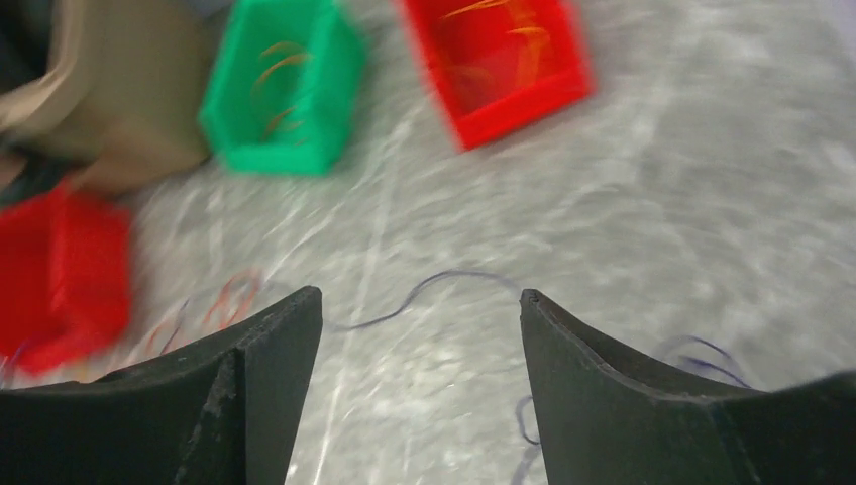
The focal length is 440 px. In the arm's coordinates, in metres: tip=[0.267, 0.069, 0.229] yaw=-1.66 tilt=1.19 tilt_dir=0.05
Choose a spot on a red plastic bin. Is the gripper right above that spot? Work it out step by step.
Red plastic bin: pixel (501, 51)
Going straight down, the gripper lands at: (522, 342)
Offset right in the picture: about -0.003 m
Offset up in the picture: about 0.275 m
Picture right, in the arm's axes = (cos(yaw), sin(yaw)) = (cos(-1.66), sin(-1.66)) = (-0.089, -0.996)
Picture up, in the arm's axes = (-sin(yaw), cos(yaw)) = (0.996, -0.089)
Move = offset right * picture right + offset up * picture up = -0.003 * (-0.089, -0.996) + 0.275 * (0.996, -0.089) = (0.274, -0.021) m
New position = tip + move = (0.267, 0.069) + (0.274, -0.021) = (0.541, 0.048) m
Distance to move = sqrt(0.274^2 + (-0.021)^2) = 0.275 m
Lined up (within 0.02 m)? 0.275 >= 0.02, so no
